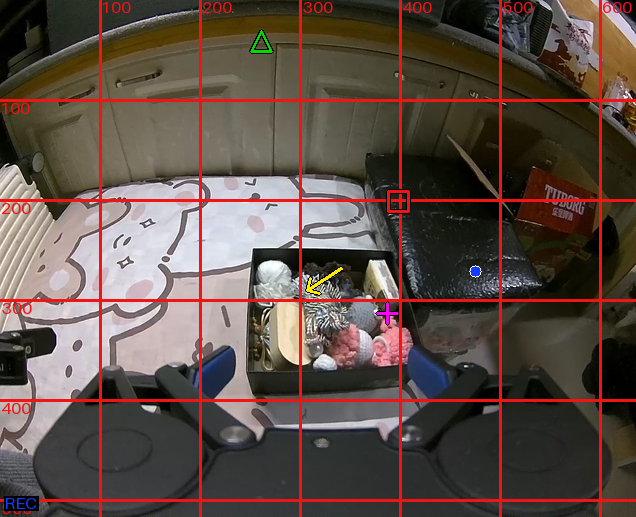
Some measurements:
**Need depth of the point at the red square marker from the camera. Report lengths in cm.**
47.9

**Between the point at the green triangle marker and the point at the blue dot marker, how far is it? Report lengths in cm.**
51.2

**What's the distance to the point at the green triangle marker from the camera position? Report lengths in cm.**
37.7

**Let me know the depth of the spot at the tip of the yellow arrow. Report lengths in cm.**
35.8

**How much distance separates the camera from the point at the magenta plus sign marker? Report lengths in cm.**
39.5

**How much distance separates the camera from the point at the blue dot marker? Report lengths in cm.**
39.9

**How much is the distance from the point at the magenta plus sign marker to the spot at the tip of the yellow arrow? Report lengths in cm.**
11.8

